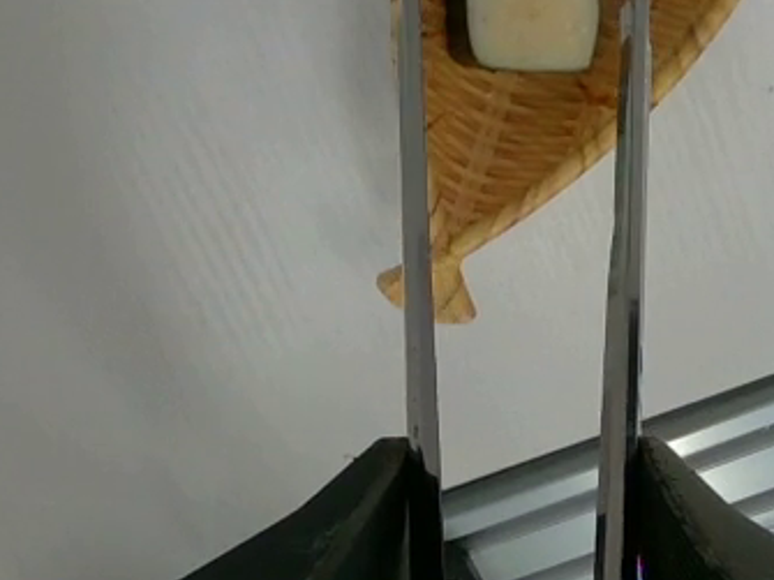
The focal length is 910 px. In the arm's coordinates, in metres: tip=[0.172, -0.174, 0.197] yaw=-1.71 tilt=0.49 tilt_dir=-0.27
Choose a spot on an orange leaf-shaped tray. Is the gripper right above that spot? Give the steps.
Orange leaf-shaped tray: at (514, 135)
Spot straight below the gripper: (493, 232)
Error right in the image ≈ 0.007 m
Error up in the image ≈ 0.026 m
Image right, in the arm's axes = (cos(yaw), sin(yaw)) = (cos(-1.71), sin(-1.71)) = (-0.139, -0.990)
Image up, in the arm's axes = (-sin(yaw), cos(yaw)) = (0.990, -0.139)
Move = error right · image right + error up · image up = 0.007 · (-0.139, -0.990) + 0.026 · (0.990, -0.139) = (0.025, -0.011) m
Target = tip + move = (0.172, -0.174) + (0.025, -0.011) = (0.197, -0.185) m
Length of the move = √(0.025² + (-0.011)²) = 0.027 m
Lined up (within 0.02 m)? 0.027 ≥ 0.02, so no
